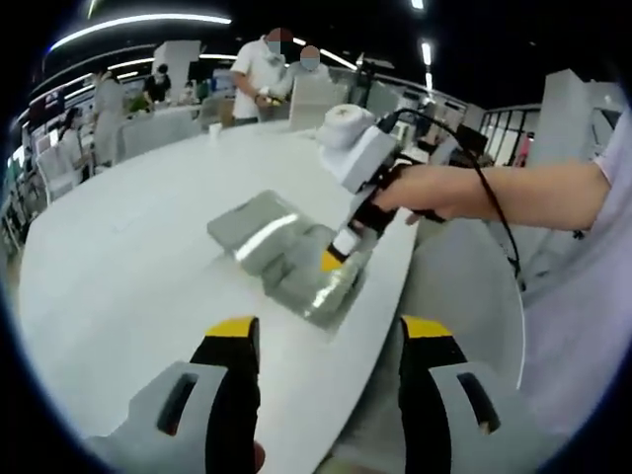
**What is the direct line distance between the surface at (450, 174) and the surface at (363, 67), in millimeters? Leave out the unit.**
2269

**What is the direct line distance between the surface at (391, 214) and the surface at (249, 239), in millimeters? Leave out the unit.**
221

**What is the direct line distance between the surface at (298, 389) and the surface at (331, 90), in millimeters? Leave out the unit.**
1684

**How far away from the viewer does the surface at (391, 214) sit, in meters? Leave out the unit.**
0.205

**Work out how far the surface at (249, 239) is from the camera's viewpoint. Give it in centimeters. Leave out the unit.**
31.9

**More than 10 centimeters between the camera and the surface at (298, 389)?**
yes

